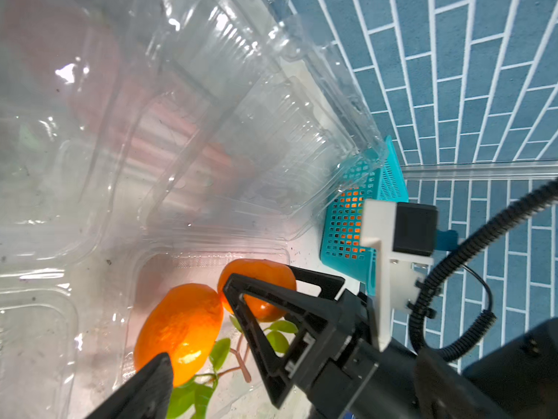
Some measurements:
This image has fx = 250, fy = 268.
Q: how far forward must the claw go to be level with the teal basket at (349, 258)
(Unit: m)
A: Approximately 0.280 m
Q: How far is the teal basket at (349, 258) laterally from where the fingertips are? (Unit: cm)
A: 9.4 cm to the right
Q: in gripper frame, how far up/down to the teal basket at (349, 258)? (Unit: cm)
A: 16.8 cm down
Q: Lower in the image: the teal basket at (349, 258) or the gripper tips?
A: The gripper tips
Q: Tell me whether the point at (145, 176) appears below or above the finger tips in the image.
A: Above
